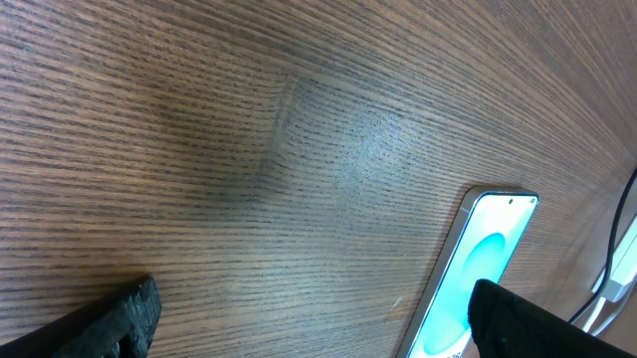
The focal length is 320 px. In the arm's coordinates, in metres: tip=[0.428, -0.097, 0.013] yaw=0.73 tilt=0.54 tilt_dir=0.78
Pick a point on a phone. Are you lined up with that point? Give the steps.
Phone: pixel (496, 209)
Spot straight below the gripper: (277, 245)
Error right in the image ≈ 0.128 m
Error up in the image ≈ -0.018 m (measured in the arm's xy plane; from this camera angle, the point appears above the landing spot)
Image right, in the arm's axes = (cos(yaw), sin(yaw)) = (cos(0.73), sin(0.73)) = (0.745, 0.667)
Image up, in the arm's axes = (-sin(yaw), cos(yaw)) = (-0.667, 0.745)
Move = error right * image right + error up * image up = 0.128 * (0.745, 0.667) + (-0.018) * (-0.667, 0.745) = (0.107, 0.072) m
Goal = tip + move = (0.428, -0.097) + (0.107, 0.072) = (0.535, -0.025) m
Length of the move = sqrt(0.107^2 + 0.072^2) = 0.129 m
Lined up (within 0.02 m)? 0.129 >= 0.02, so no
